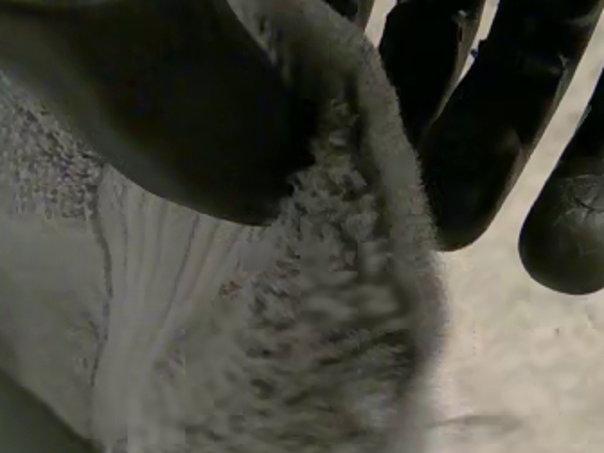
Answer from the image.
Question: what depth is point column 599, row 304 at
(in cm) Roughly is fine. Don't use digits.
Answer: sixty-six centimetres

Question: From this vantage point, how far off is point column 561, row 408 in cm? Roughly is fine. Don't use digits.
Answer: sixty-six centimetres

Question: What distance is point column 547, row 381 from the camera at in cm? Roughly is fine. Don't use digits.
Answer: sixty-seven centimetres

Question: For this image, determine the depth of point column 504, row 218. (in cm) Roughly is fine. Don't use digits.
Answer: seventy centimetres

